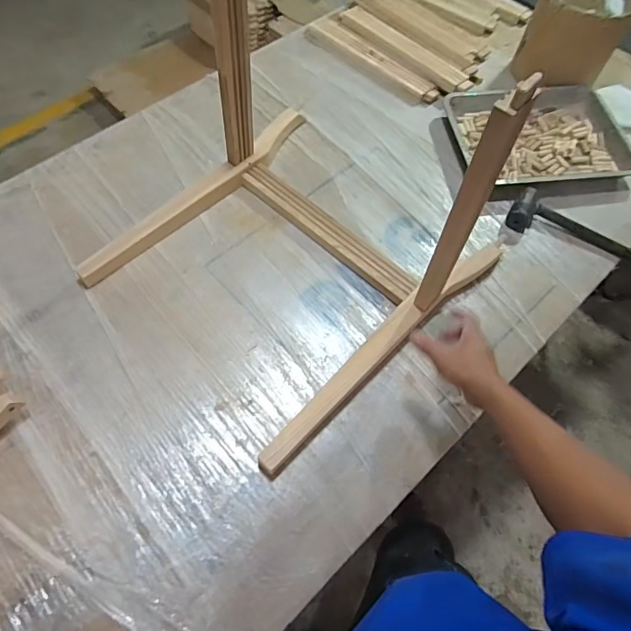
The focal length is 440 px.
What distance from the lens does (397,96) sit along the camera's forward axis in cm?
109.6

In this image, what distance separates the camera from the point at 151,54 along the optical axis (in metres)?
2.087

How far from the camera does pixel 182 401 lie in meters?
0.731

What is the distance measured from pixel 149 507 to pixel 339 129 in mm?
879

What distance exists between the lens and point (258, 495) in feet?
2.185

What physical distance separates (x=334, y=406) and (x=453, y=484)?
3.124 feet

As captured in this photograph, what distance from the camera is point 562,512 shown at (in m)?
0.403

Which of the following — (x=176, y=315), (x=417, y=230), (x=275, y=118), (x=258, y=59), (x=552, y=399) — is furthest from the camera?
(x=552, y=399)

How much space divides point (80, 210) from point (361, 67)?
751 mm

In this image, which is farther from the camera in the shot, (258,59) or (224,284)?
(258,59)

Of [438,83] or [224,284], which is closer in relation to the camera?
[224,284]

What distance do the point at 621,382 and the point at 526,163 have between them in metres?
1.051

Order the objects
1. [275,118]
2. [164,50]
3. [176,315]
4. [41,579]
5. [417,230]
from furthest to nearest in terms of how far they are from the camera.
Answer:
[164,50], [275,118], [417,230], [176,315], [41,579]

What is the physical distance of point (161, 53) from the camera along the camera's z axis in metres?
2.083

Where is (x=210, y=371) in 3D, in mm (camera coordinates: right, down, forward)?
(-183, 99, 759)

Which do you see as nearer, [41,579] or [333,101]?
[41,579]

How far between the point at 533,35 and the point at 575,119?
22.4 cm

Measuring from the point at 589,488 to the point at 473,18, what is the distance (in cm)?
131.8

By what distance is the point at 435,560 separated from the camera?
61.6 cm

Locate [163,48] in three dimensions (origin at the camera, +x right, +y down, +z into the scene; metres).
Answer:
(-0.703, -1.226, 2.071)

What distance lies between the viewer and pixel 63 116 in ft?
7.260

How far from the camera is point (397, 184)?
0.973 m

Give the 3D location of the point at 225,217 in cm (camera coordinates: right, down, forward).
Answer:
(-18.6, -20.1, 91.9)
